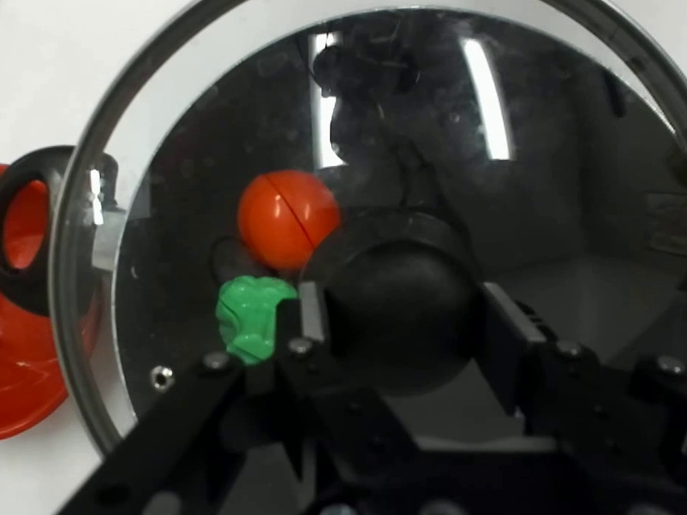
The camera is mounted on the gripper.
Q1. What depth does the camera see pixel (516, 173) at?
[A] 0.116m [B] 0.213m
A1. [B]

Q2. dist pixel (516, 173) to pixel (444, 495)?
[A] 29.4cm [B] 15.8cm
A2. [B]

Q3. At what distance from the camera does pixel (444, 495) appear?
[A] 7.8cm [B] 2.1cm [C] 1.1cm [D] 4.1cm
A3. [A]

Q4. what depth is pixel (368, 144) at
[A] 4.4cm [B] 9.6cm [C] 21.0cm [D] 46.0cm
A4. [C]

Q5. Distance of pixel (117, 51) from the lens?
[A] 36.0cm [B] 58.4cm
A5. [A]

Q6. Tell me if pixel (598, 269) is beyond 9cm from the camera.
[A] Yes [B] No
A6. [A]

